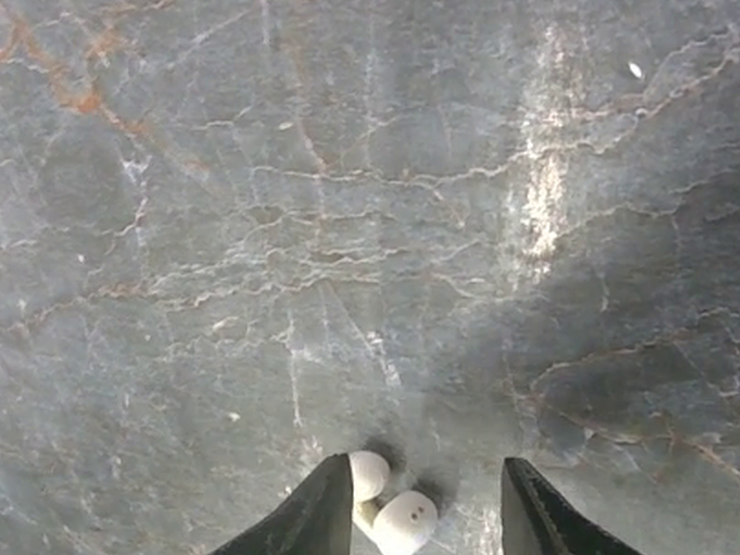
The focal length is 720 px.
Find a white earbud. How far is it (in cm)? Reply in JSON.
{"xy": [405, 522], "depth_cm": 17.1}
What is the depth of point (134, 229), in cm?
18.5
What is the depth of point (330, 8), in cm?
13.5
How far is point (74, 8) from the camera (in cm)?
16.4
